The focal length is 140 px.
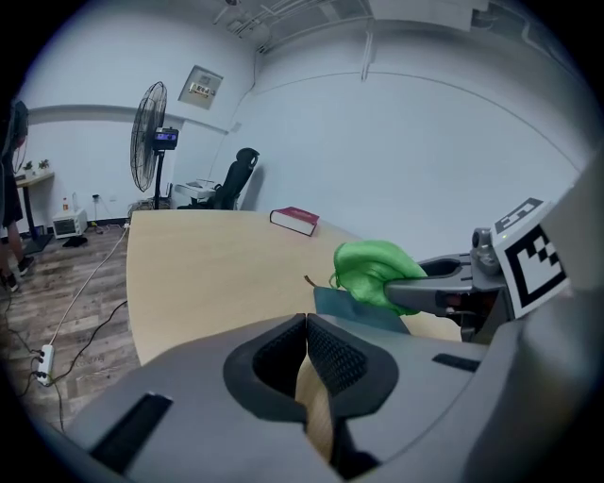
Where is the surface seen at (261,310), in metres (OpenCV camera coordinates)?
(-0.058, 0.089, 0.173)

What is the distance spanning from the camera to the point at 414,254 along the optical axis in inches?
31.22

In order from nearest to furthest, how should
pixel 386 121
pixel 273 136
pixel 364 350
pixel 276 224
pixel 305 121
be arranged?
1. pixel 364 350
2. pixel 276 224
3. pixel 386 121
4. pixel 305 121
5. pixel 273 136

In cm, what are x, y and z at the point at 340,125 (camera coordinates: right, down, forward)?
(27.3, -93.3, 93.3)

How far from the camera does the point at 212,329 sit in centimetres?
12.4

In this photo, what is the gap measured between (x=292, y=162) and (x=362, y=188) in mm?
701

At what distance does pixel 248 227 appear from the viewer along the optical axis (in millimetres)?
428

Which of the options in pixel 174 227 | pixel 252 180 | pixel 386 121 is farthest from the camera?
pixel 252 180

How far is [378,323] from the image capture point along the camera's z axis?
7.35 inches

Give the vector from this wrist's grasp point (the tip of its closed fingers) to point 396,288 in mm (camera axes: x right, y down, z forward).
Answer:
(97, -1, 36)

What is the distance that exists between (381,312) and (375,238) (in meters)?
0.805

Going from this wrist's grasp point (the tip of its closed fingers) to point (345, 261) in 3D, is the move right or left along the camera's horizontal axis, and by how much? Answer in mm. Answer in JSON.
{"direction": "right", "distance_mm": 49}

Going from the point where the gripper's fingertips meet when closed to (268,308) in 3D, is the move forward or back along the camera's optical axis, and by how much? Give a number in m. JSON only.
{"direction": "forward", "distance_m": 0.071}

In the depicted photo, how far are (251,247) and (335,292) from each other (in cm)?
21.0

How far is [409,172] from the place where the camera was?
749 millimetres

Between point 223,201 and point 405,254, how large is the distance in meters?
1.462

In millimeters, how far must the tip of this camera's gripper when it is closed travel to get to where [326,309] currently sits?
99

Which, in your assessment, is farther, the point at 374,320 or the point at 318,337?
the point at 374,320

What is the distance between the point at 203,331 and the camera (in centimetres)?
11.7

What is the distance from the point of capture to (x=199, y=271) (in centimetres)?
19.2

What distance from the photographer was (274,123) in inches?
50.10

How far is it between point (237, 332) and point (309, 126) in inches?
58.48

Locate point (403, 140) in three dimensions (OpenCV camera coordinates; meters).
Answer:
(0.653, -0.691, 0.723)

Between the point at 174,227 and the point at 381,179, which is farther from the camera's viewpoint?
the point at 381,179

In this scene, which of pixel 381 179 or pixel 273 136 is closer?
pixel 381 179

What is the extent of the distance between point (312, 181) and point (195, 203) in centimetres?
108.4

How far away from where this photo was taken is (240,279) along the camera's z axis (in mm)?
212
